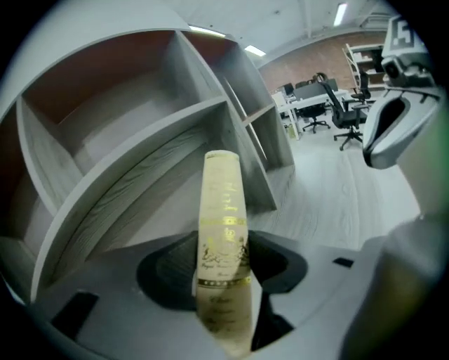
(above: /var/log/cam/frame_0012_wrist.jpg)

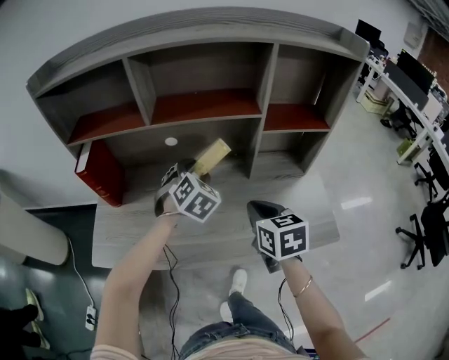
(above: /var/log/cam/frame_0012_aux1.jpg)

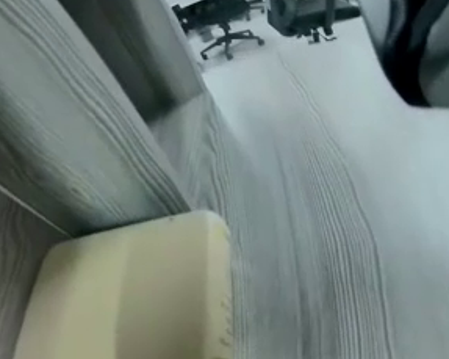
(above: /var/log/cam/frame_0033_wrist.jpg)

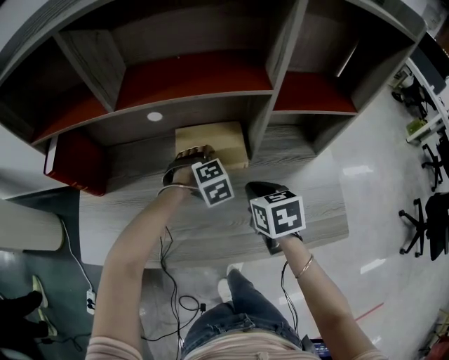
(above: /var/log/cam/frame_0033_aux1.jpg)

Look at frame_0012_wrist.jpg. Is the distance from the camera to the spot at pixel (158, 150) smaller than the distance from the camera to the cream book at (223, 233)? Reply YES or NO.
NO
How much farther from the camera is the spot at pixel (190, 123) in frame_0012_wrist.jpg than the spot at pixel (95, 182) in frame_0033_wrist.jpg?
4.8 centimeters
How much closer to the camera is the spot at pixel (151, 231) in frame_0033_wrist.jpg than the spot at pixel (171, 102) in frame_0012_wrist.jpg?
8.3 centimeters
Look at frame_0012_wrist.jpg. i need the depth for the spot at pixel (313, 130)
183.1 centimeters
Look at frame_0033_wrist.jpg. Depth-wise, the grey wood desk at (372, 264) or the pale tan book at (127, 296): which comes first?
The pale tan book
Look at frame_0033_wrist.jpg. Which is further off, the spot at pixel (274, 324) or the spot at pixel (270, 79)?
The spot at pixel (270, 79)
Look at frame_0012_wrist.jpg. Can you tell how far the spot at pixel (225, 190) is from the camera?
10.0 centimeters
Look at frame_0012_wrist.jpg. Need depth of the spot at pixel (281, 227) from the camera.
26.1 centimeters
